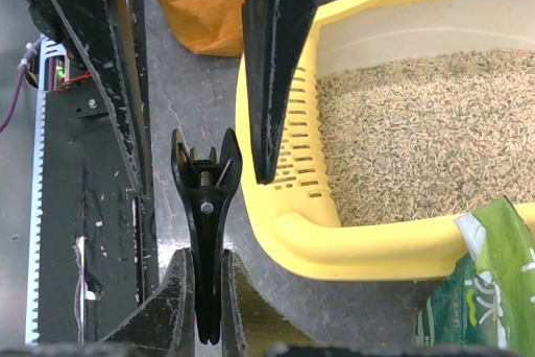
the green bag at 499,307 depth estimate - 25.2 cm
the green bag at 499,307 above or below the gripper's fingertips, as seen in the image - below
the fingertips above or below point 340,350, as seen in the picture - above
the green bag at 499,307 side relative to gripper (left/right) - right
